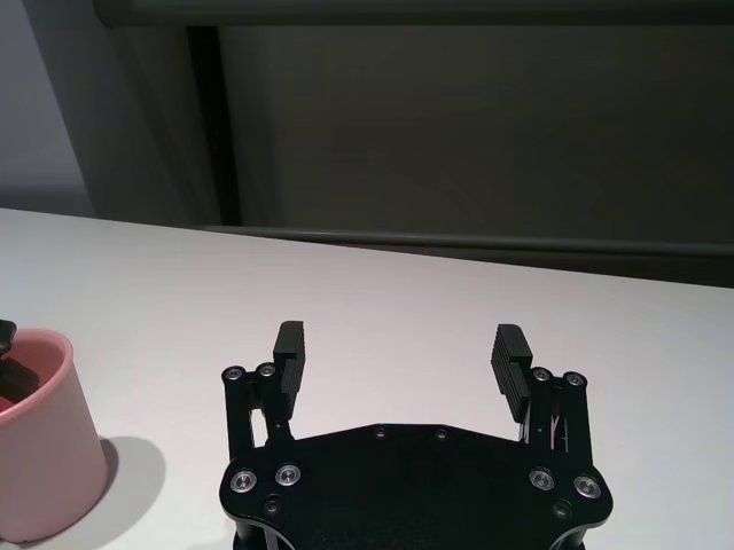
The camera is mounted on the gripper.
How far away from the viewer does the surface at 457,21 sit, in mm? About 595 millimetres from the camera.
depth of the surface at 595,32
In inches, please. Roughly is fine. It's 30 inches away.
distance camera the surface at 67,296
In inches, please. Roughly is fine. The surface at 67,296 sits about 16 inches away.
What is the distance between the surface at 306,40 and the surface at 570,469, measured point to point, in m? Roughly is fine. Looks like 0.86 metres.
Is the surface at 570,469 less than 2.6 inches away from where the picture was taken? no
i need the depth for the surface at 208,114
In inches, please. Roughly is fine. The depth is 36 inches.
